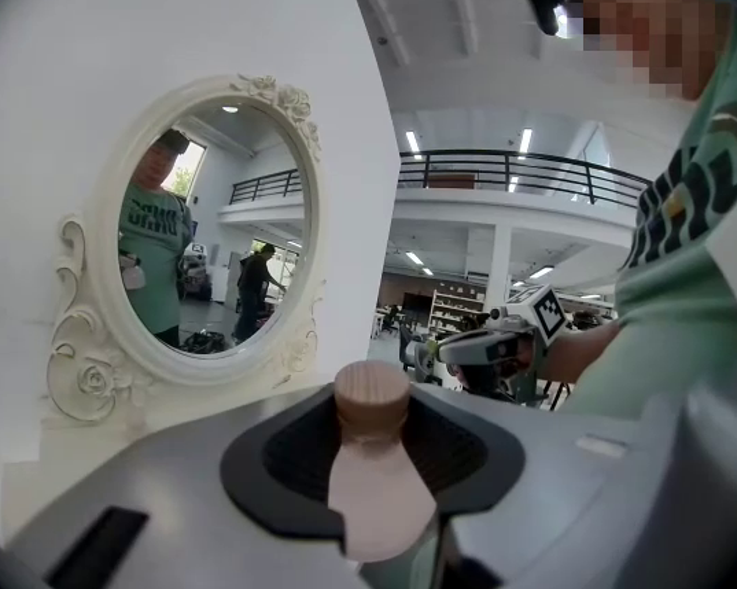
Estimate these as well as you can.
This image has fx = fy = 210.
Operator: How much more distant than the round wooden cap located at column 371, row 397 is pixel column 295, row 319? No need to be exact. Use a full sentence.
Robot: Behind the round wooden cap located at column 371, row 397, at a greater camera distance, sits pixel column 295, row 319, by 0.5 m.
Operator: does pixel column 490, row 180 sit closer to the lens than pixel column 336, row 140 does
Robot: no
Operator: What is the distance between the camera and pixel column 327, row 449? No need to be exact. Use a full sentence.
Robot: The z-distance from the camera to pixel column 327, row 449 is 0.1 m.
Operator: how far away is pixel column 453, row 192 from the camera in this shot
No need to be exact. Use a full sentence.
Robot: By my estimate, pixel column 453, row 192 is 2.8 m from the camera.
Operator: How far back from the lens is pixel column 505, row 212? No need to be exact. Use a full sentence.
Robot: The distance from the camera to pixel column 505, row 212 is 2.5 m.
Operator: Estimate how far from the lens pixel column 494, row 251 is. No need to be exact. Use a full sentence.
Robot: Pixel column 494, row 251 appears at a camera distance of 2.5 m.
